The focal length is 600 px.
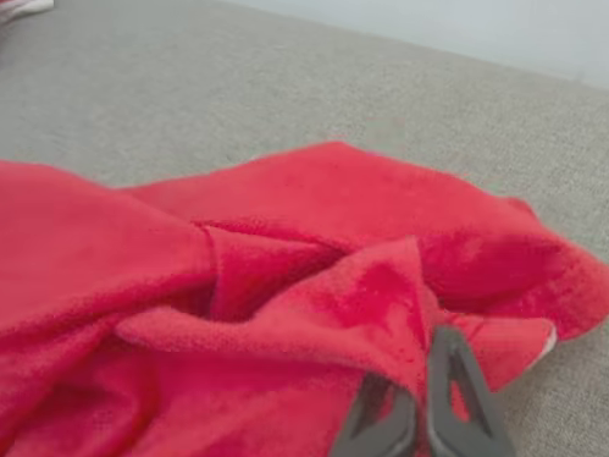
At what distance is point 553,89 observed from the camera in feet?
1.050

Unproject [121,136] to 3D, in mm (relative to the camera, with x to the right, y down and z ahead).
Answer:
(-83, -41, 317)

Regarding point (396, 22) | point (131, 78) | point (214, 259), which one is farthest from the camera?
point (396, 22)

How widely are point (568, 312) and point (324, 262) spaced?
72 millimetres

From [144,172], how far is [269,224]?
14.0 centimetres

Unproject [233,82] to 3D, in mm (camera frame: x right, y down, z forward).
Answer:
(-34, -75, 349)

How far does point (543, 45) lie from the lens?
18.71 inches

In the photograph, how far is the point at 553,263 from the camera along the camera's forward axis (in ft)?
0.513

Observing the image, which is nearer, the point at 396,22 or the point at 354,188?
the point at 354,188

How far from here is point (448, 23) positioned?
525 mm

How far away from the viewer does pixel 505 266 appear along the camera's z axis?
6.15 inches

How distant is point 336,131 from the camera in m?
0.295

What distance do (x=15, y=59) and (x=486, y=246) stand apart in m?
0.354

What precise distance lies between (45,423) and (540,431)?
5.00 inches

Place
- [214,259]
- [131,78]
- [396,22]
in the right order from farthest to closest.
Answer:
[396,22] > [131,78] > [214,259]

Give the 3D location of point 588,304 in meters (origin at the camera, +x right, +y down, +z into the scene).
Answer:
(0.082, 0.021, 0.159)

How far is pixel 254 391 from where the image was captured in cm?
13.2

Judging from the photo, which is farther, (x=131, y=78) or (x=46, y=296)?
(x=131, y=78)

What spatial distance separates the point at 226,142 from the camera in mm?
298

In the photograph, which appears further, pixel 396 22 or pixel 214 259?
pixel 396 22

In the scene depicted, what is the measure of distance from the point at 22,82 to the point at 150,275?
27.3 centimetres

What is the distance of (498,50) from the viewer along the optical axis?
503 millimetres
